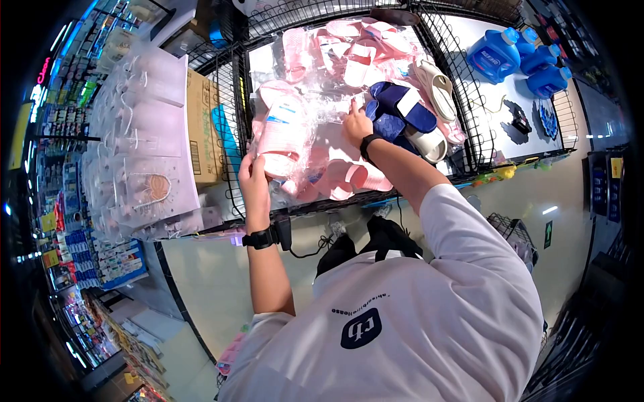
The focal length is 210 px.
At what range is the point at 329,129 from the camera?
0.715 m

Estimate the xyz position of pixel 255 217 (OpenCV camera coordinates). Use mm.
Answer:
(-128, 35, 383)

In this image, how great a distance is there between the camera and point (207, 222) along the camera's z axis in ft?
2.351

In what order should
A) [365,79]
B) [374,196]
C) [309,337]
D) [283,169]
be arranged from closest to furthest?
1. [309,337]
2. [283,169]
3. [365,79]
4. [374,196]

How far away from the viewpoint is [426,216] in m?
0.295

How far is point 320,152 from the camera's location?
71.5 centimetres

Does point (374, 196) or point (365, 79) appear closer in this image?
point (365, 79)

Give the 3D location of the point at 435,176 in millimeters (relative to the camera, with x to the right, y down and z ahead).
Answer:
(196, -40, 314)

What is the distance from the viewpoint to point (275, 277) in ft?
1.283

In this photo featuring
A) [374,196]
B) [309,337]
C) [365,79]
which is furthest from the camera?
[374,196]

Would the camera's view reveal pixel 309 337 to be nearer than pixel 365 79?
Yes

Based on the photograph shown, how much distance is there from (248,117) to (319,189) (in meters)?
0.430

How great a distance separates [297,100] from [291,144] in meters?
0.157

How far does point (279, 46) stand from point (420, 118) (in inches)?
25.23

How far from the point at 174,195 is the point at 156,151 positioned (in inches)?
5.52

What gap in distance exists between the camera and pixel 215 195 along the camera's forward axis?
820mm

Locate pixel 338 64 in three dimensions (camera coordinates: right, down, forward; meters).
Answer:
(0.054, -0.450, 0.581)

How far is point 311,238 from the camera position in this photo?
1527mm

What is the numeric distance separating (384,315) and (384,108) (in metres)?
0.571

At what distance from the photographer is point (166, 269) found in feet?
6.471

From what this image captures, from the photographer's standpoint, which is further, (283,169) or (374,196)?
(374,196)

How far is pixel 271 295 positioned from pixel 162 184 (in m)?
0.394

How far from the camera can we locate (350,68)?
590mm
